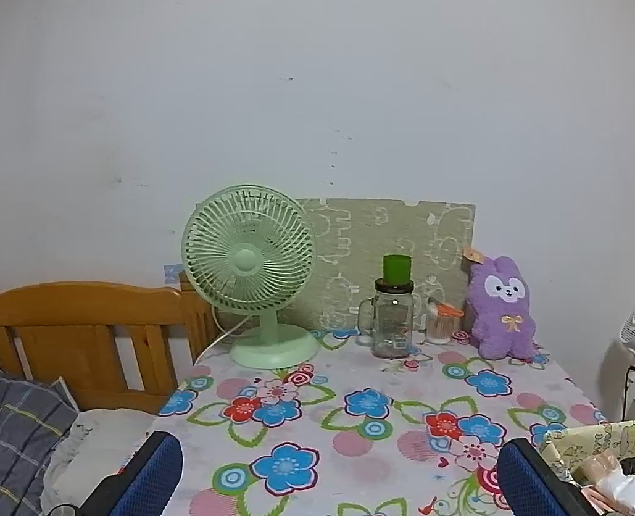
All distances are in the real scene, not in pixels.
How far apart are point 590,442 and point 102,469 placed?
68.1cm

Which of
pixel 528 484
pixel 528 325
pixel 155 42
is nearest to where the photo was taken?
pixel 528 484

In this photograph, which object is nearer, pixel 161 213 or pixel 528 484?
pixel 528 484

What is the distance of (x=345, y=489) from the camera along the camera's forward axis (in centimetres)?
36.5

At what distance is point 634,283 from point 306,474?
93.4cm

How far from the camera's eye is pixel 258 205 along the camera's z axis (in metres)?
0.56

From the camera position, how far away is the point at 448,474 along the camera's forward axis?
0.38 m

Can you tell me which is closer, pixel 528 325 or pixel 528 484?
pixel 528 484

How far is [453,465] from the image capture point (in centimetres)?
39.1

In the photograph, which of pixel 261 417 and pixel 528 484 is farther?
pixel 261 417

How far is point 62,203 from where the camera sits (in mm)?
812

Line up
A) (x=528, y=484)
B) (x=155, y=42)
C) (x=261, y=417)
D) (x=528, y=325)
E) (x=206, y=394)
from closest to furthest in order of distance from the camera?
1. (x=528, y=484)
2. (x=261, y=417)
3. (x=206, y=394)
4. (x=528, y=325)
5. (x=155, y=42)

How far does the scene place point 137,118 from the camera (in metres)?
0.76

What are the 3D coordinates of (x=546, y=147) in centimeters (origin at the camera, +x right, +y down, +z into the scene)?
(49.3, -26.8, 70.8)

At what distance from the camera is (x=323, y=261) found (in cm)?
80.5

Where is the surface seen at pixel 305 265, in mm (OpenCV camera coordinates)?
(-18, 12, 604)

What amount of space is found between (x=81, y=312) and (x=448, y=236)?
0.90 m

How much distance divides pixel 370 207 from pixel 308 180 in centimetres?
13.8

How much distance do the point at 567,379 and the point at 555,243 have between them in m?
0.33

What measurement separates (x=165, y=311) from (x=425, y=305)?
583 mm

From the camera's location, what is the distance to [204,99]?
0.74 metres

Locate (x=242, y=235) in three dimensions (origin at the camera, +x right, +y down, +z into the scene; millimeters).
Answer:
(-112, -36, 566)

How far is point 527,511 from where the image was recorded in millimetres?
72
